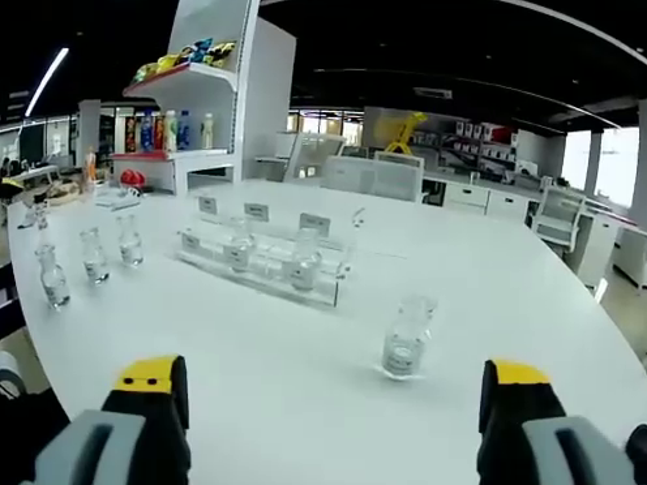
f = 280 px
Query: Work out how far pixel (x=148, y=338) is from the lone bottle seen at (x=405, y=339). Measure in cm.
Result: 29.3 cm
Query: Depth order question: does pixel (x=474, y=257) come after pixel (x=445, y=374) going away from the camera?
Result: yes
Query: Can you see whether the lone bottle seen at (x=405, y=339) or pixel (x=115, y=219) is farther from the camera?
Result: pixel (x=115, y=219)
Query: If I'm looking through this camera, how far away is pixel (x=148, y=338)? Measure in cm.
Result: 27.1 cm
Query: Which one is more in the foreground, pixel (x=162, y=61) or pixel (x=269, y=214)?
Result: pixel (x=269, y=214)
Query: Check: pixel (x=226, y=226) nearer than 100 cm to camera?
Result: yes
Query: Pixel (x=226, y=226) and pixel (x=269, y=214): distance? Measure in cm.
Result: 8.5 cm
